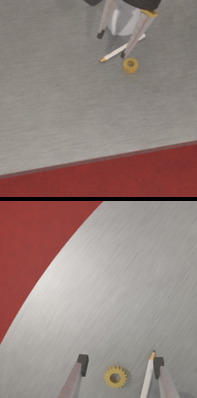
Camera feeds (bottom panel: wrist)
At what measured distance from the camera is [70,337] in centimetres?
25.6

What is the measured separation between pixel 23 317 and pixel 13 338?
0.127 ft

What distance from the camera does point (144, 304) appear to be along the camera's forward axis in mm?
246

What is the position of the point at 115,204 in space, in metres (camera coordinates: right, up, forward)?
(0.024, 0.158, 0.270)

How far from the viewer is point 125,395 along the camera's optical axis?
0.774 ft

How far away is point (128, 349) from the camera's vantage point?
243mm

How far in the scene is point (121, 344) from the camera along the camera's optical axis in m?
0.24

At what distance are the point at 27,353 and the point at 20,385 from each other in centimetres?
6.0

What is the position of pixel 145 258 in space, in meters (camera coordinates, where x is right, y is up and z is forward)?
(0.067, 0.061, 0.253)

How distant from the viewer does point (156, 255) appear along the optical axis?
251 mm

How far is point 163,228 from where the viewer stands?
254mm

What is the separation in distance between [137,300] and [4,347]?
230mm

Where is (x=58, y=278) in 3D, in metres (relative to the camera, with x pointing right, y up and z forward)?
(-0.061, 0.032, 0.269)

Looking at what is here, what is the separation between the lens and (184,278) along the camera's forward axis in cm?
24.1

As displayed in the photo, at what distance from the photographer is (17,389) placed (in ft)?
0.86
